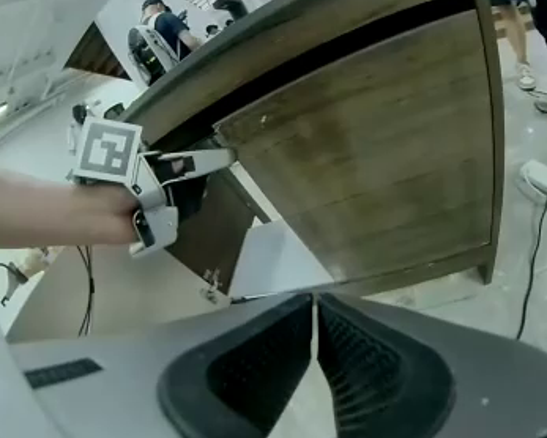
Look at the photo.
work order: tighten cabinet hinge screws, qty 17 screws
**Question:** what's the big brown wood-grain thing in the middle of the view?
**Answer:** a wooden cabinet

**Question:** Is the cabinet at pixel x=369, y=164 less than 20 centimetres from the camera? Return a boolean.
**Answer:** False

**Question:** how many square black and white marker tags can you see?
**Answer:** just one

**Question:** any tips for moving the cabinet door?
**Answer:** swing it gently on its hinges

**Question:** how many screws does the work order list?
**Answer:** the work order lists 17 screws.

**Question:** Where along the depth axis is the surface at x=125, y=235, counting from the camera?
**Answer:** The surface at x=125, y=235 has a depth from the camera of 27.8 centimetres.

